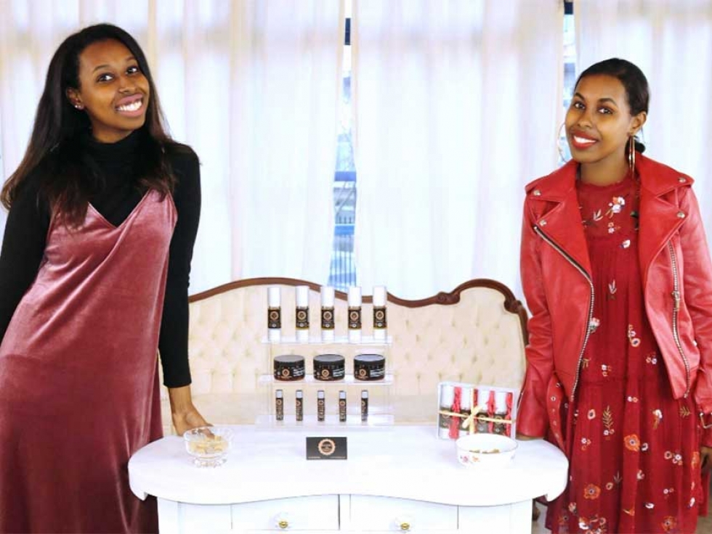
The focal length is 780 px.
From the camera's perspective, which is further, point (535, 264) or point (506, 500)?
point (535, 264)

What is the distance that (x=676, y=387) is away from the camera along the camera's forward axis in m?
2.05

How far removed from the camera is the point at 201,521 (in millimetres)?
1934

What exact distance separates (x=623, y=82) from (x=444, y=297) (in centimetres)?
180

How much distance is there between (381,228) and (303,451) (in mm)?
2059

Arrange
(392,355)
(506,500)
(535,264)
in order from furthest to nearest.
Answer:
1. (392,355)
2. (535,264)
3. (506,500)

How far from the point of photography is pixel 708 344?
6.97 ft

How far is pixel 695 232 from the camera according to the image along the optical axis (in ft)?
6.88

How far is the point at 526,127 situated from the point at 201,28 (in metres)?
1.75

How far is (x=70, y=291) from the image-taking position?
1930 millimetres

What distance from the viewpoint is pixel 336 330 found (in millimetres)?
3473

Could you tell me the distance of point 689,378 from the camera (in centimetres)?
208

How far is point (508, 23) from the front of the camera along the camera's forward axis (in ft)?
12.9

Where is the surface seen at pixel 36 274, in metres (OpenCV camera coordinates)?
(-0.82, 0.02, 2.00)

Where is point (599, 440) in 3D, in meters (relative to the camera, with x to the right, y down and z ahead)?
(0.67, 0.47, 2.12)

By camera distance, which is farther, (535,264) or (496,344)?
(496,344)

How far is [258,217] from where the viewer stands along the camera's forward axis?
4090mm

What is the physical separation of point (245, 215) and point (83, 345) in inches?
86.6

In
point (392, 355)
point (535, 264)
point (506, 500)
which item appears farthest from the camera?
point (392, 355)

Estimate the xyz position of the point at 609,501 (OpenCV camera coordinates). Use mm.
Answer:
(707, 656, 2166)

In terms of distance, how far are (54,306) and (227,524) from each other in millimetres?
696

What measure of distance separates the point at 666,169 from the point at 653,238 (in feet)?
0.77
